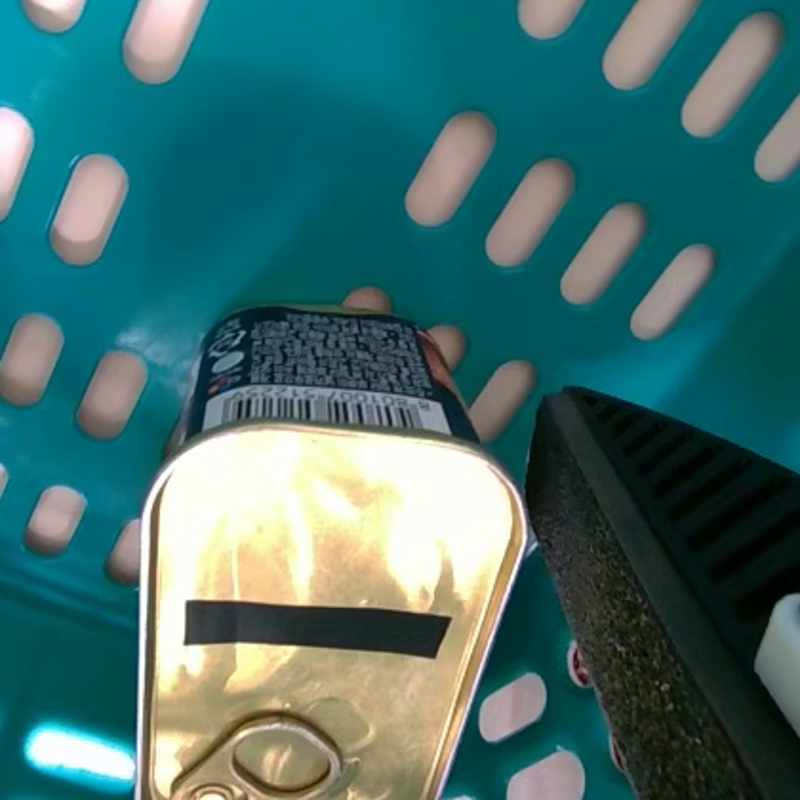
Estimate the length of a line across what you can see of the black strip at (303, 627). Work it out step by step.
Real span ≈ 4.1 cm
Edges: (185, 621), (444, 635)
Apparent span = √((444 - 185)² + (635 - 621)²) = 259 px
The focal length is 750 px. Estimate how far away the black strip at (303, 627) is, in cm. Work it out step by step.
Depth = focal length · real span / apparent span = 750 · 4.1 / 259 = 11.9 cm
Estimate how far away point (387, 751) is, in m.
0.13
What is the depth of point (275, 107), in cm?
13.1
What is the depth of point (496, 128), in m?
0.13
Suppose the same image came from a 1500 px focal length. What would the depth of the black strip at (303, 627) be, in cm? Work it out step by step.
Depth = focal length · real span / apparent span = 1500 · 4.1 / 259 = 23.7 cm
